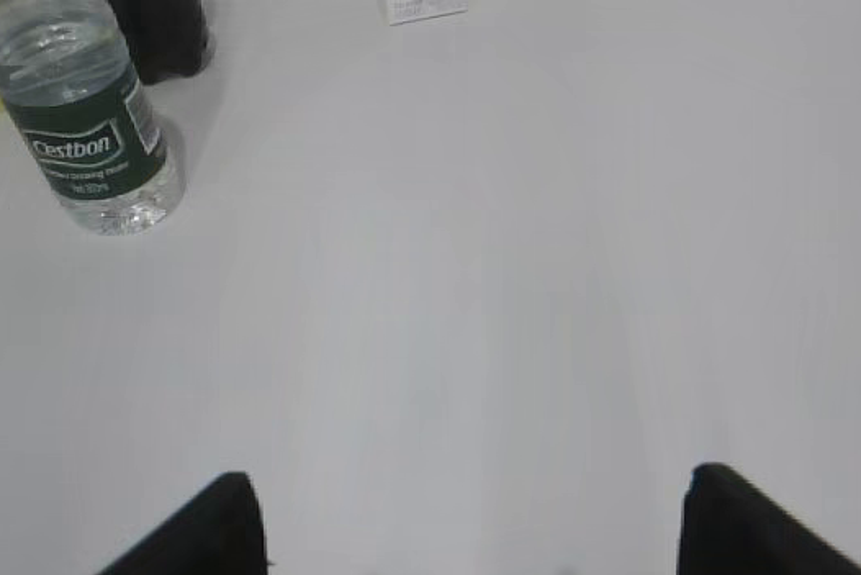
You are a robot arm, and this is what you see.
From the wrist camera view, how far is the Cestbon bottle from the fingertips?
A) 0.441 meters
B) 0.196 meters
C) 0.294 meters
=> C)
